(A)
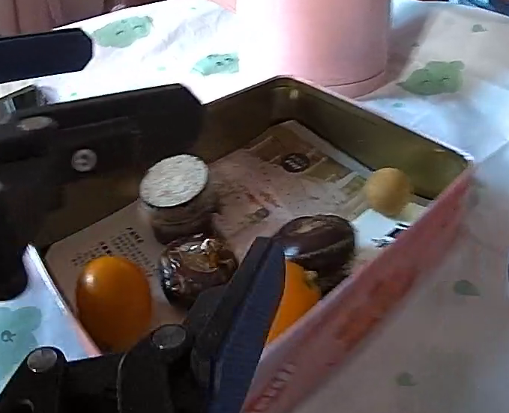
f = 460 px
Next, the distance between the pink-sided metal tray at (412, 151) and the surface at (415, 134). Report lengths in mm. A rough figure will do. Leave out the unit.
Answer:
12
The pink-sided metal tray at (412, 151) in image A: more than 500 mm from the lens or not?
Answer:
no
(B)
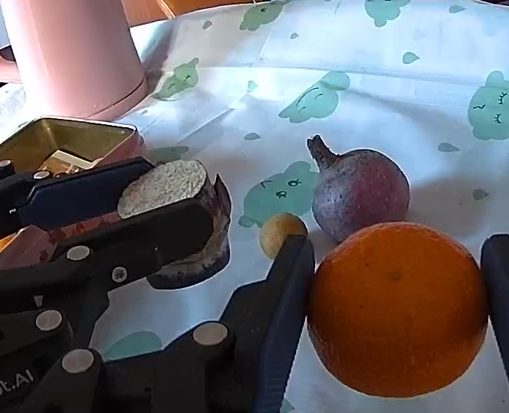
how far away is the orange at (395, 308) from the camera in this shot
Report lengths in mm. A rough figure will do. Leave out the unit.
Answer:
98
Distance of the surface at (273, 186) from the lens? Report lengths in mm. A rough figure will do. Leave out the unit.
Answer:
294
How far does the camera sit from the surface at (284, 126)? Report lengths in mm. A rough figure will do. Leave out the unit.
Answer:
360
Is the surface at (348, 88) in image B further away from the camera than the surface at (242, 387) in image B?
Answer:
yes
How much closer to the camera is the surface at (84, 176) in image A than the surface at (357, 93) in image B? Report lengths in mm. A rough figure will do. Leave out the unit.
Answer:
255
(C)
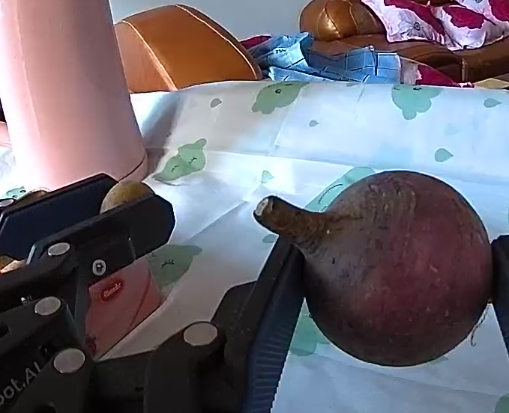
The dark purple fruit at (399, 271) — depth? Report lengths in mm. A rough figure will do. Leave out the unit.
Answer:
92
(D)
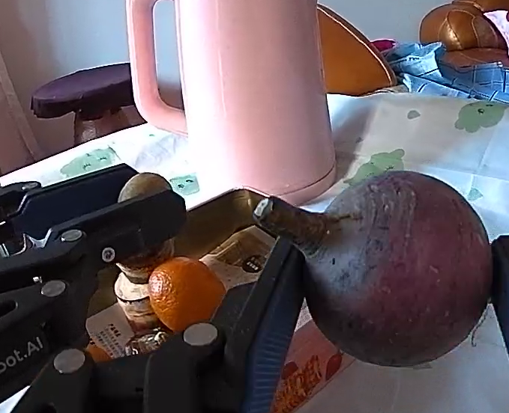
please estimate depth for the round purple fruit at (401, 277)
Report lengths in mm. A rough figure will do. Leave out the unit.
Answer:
92
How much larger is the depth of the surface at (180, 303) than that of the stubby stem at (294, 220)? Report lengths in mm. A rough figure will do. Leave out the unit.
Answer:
145
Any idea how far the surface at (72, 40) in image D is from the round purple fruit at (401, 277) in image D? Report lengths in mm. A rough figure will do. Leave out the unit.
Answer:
2591
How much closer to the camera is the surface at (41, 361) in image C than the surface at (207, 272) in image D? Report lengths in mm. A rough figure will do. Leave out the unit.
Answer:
168
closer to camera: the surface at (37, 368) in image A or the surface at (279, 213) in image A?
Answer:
surface at (37, 368) in image A
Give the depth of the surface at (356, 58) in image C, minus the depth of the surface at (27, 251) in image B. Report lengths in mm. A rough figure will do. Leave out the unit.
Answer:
1301
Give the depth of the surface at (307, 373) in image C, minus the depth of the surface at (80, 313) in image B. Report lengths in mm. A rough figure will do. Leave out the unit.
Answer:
104
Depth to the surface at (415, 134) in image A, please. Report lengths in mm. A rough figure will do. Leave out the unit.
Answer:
242
